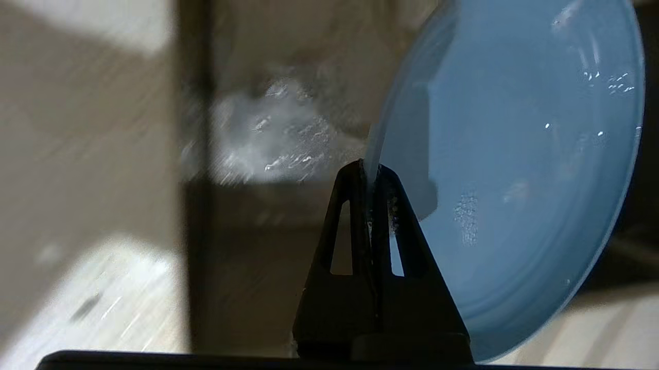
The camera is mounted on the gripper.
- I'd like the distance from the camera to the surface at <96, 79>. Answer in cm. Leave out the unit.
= 13
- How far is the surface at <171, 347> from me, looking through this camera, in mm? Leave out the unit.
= 171
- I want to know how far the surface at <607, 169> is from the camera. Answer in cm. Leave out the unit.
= 19
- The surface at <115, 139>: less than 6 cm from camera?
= no
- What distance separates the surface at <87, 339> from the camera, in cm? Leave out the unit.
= 15
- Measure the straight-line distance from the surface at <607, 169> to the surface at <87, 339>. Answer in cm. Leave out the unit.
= 28
